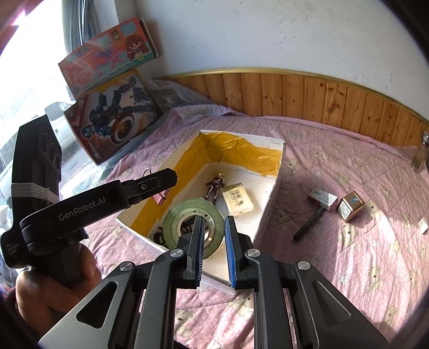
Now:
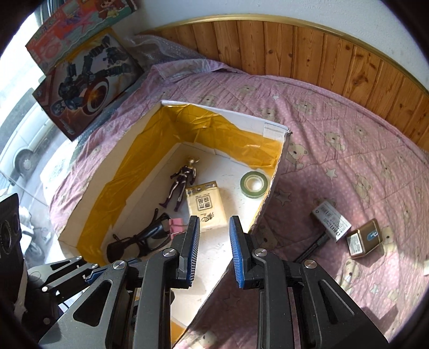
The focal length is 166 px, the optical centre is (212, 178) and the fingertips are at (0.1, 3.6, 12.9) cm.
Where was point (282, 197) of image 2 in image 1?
[286, 190]
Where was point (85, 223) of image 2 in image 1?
[139, 212]
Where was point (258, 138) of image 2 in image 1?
[266, 150]
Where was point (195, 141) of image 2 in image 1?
[222, 160]
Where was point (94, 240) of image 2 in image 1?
[144, 228]
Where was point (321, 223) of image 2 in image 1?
[316, 199]
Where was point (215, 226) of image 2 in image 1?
[245, 208]
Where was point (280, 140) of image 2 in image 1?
[280, 149]
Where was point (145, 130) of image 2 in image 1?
[186, 152]
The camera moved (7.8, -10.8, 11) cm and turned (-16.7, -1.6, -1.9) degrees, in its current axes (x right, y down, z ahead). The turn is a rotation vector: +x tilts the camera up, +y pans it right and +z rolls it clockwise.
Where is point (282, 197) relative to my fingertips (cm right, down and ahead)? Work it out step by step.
Match in image 1: (286, 190)
Lens distortion: small
Corrected for the turn = (286, 190) rotated by (16.7, 1.6, 1.9) degrees = (294, 143)
Parallax in y = 143 − 197 = -54 px
Pixels from centre = 143 − 178 = -35 px
Depth = (focal length × move down − pixels from centre × move ahead) ÷ parallax = (166 × (-10.8) − (-35) × 11) ÷ (-54) = (-1792.8 − (-385)) ÷ (-54) = -1407.8 ÷ (-54) = 26.1 cm
Right of the camera ≈ 11.9 cm
Down from the camera ≈ 3.2 cm
From the fingertips = (right, down, depth) − fingertips = (11.9, 3.2, 26.1) − (0.1, 3.6, 12.9) = (11.8, -0.4, 13.2) cm
Would closing now pinch that exact spot? no
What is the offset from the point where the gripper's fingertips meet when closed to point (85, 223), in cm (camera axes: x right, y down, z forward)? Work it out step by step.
Match in image 1: (139, 212)
Lens distortion: too large to triangulate
Estimated depth ≈ 21.0 cm
Right of the camera ≈ -21.4 cm
Down from the camera ≈ 7.6 cm
From the fingertips = (right, down, depth) − fingertips = (-21.4, 7.6, 21.0) − (0.1, 3.6, 12.9) = (-21.5, 4.0, 8.1) cm
Would closing now pinch that exact spot? no
